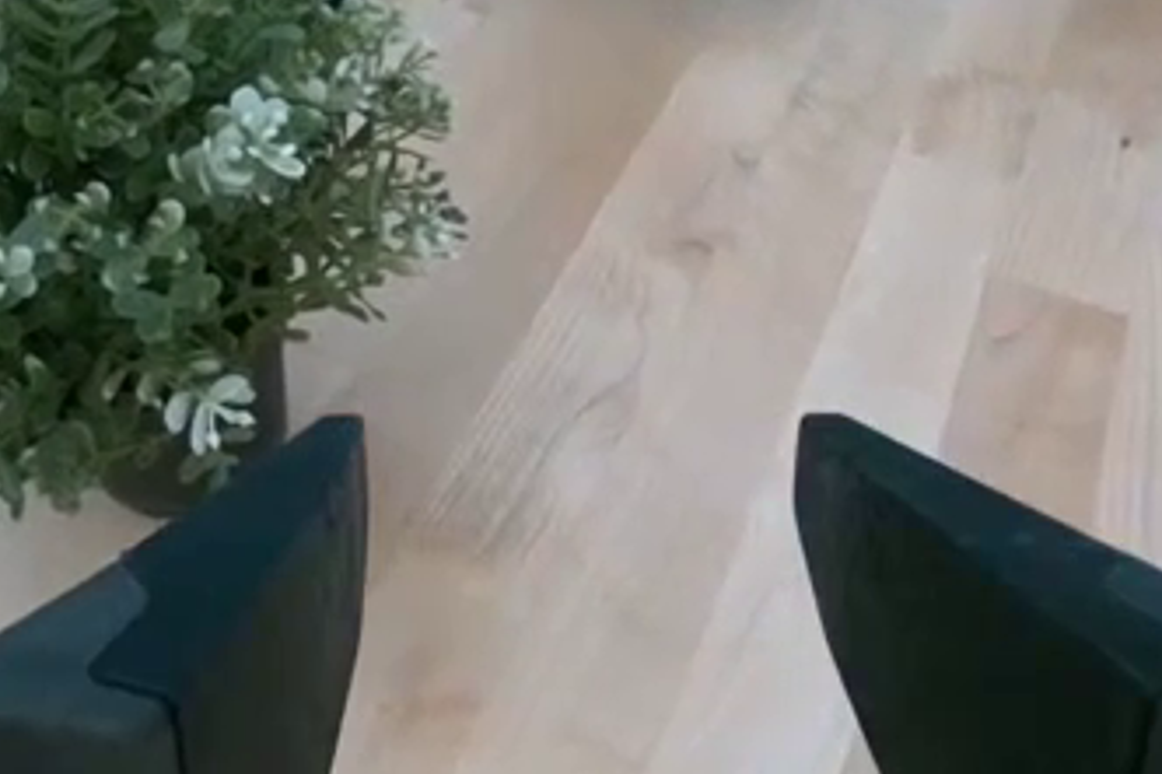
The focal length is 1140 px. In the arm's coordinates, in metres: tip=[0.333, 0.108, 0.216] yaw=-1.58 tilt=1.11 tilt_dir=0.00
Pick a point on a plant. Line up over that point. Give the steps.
Plant: at (29, 145)
Spot straight below the gripper: below the image
Gap right in the image ~ -0.104 m
Gap up in the image ~ 0.114 m
Image right, in the arm's axes = (cos(yaw), sin(yaw)) = (cos(-1.58), sin(-1.58)) = (-0.009, -1.000)
Image up, in the arm's axes = (-sin(yaw), cos(yaw)) = (1.000, -0.009)
Move = gap right * image right + gap up * image up = -0.104 * (-0.009, -1.000) + 0.114 * (1.000, -0.009) = (0.115, 0.103) m
New position = tip + move = (0.333, 0.108) + (0.115, 0.103) = (0.448, 0.211) m
Length of the move = sqrt(0.115**2 + 0.103**2) = 0.154 m
Lined up before the move (within 0.02 m)? 0.154 >= 0.02, so no
